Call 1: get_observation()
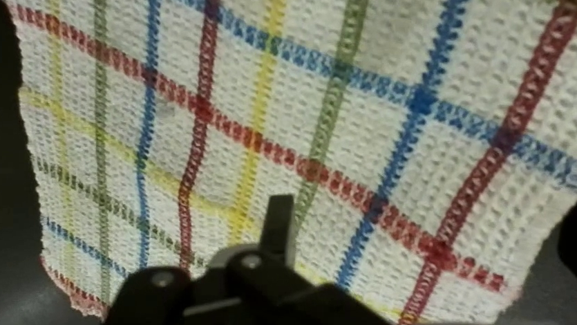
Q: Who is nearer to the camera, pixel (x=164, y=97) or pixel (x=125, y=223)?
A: Looking at pixel (x=164, y=97) and pixel (x=125, y=223), what sits nearer the lens is pixel (x=164, y=97).
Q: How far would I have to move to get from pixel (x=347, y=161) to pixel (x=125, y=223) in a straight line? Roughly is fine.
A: Straight-line distance, pixel (x=347, y=161) to pixel (x=125, y=223): 6 in.
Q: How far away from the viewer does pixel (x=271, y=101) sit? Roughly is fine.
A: The camera's distance to pixel (x=271, y=101) comes out to 8 in.
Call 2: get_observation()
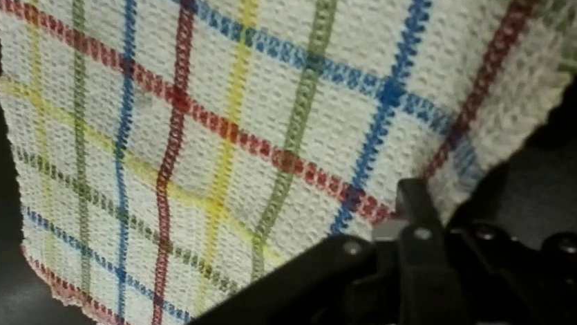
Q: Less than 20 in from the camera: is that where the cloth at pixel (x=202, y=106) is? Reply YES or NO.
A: YES.
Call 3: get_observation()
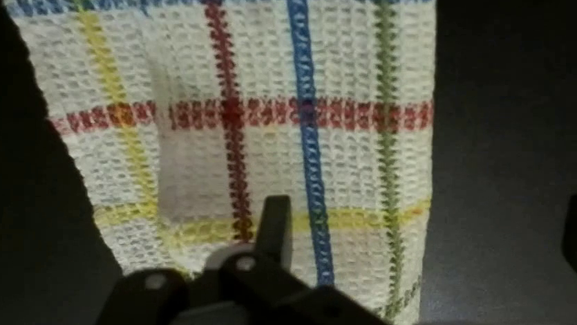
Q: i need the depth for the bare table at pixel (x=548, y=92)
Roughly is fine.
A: Looking through the camera, the bare table at pixel (x=548, y=92) is about 7 in away.
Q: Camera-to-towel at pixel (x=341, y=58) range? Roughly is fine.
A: The towel at pixel (x=341, y=58) has a depth from the camera of 7 in.
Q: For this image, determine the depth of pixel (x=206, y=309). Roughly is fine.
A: The distance from the camera to pixel (x=206, y=309) is 4 in.
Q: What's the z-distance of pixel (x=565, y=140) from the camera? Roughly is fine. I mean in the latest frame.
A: Along the camera's viewing axis, pixel (x=565, y=140) is 8 in out.
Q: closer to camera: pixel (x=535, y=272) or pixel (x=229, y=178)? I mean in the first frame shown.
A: Measured from the camera, the closer of pixel (x=535, y=272) and pixel (x=229, y=178) is pixel (x=535, y=272).
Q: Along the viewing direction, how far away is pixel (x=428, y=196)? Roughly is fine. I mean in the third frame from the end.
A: The depth of pixel (x=428, y=196) is 7 in.
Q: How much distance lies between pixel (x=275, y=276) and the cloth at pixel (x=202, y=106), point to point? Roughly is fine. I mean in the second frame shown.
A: Going straight from pixel (x=275, y=276) to the cloth at pixel (x=202, y=106) covers 5 in.
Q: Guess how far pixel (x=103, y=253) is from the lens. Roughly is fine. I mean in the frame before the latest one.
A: Pixel (x=103, y=253) lies at roughly 12 in from the camera.
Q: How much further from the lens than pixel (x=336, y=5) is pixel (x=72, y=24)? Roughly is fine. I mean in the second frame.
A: Along the optical axis, pixel (x=72, y=24) is offset behind pixel (x=336, y=5) by 3 in.
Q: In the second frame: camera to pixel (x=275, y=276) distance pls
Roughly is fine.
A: Measured from the camera, pixel (x=275, y=276) is 4 in away.
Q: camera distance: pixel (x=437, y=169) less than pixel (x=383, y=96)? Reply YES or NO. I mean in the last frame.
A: NO.
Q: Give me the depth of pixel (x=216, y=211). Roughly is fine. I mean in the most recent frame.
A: Measured from the camera, pixel (x=216, y=211) is 8 in away.
